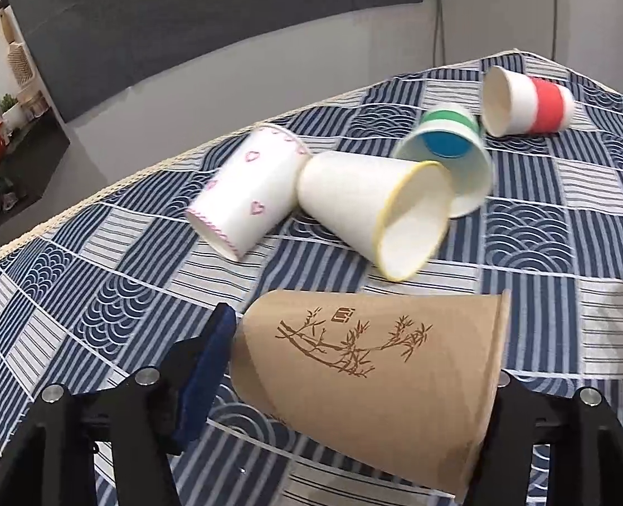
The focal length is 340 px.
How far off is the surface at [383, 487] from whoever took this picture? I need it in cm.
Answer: Around 13.9 centimeters
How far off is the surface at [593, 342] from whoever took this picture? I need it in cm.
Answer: Around 15.4 centimeters
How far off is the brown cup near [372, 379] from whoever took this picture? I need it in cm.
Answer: Around 8.4 centimeters
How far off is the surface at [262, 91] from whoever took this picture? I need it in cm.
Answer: Around 91.1 centimeters
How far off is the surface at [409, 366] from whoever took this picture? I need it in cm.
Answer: Around 8.0 centimeters
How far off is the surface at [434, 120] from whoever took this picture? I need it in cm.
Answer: Around 22.3 centimeters
